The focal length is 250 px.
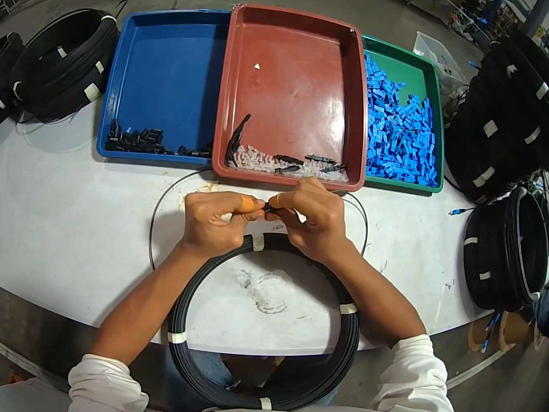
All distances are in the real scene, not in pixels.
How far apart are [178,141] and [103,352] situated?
377 mm

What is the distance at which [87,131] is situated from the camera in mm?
408

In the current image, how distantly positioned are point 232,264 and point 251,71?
350 mm

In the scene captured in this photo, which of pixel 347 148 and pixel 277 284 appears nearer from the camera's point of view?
pixel 277 284

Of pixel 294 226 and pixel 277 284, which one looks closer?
pixel 294 226

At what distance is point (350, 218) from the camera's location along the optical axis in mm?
453

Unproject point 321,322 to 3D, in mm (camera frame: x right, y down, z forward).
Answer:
(83, 187, 376)

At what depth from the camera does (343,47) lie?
45.5 centimetres

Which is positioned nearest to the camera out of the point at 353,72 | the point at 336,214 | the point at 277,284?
the point at 336,214

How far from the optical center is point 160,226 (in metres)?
0.380

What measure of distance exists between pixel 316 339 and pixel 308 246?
177 mm

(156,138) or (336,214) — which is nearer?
(336,214)

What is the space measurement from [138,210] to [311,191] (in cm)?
28.2

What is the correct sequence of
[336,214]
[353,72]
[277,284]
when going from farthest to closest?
[353,72] > [277,284] > [336,214]

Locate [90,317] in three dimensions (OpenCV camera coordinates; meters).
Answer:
(-0.290, 0.192, 0.304)

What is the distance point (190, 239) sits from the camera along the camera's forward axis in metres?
0.298

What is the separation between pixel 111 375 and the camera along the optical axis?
0.689 feet

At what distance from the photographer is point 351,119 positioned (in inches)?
17.73

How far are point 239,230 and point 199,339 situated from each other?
0.623 feet

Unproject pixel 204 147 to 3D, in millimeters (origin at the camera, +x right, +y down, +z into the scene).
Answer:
(-125, -106, 437)

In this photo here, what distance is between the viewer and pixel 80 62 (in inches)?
12.22

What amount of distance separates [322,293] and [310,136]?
10.94 inches

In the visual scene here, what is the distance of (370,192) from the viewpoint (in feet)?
1.554
